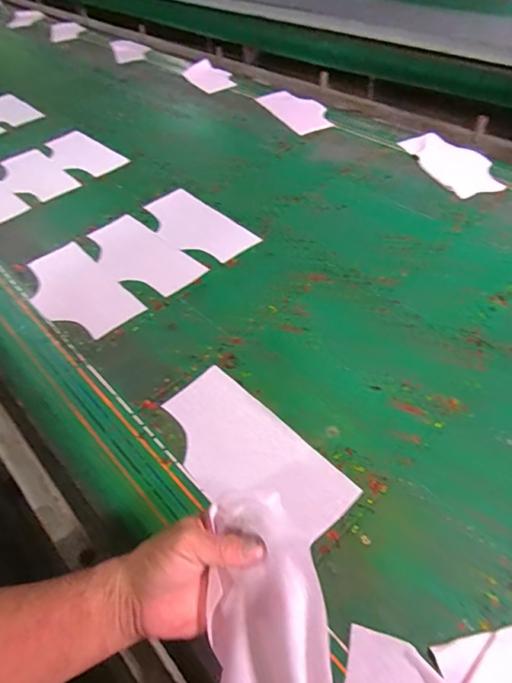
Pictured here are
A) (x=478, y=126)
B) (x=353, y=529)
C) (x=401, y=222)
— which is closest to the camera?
(x=353, y=529)

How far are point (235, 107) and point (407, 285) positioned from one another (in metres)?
0.990

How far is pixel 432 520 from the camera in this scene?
22.88 inches

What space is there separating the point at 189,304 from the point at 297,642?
2.092ft

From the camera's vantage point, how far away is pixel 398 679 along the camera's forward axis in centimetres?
47.0

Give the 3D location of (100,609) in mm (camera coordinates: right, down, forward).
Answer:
(-125, 215, 362)

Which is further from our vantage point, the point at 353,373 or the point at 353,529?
the point at 353,373

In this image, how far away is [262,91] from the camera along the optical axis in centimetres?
155.6

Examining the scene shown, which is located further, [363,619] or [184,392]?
[184,392]

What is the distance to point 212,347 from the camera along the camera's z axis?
31.45 inches

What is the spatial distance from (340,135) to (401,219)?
43.5cm

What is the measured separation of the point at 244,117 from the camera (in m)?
1.481

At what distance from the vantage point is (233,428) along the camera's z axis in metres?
0.692

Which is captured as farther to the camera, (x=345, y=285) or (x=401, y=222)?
(x=401, y=222)

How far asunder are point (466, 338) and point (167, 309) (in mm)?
545

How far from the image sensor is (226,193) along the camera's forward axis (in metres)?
1.137

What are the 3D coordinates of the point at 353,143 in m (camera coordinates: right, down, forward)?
(0.276, -0.561, 1.277)

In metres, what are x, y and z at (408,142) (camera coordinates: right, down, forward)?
(0.429, -0.563, 1.272)

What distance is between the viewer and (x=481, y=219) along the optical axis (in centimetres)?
100.4

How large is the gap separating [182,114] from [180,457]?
1.322 metres

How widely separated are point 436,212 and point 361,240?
0.216 metres

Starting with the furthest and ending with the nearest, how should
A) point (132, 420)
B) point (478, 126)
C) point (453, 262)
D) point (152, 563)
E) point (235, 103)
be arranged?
point (235, 103) > point (478, 126) > point (453, 262) > point (132, 420) > point (152, 563)

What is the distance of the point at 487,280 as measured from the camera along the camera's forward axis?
863 millimetres
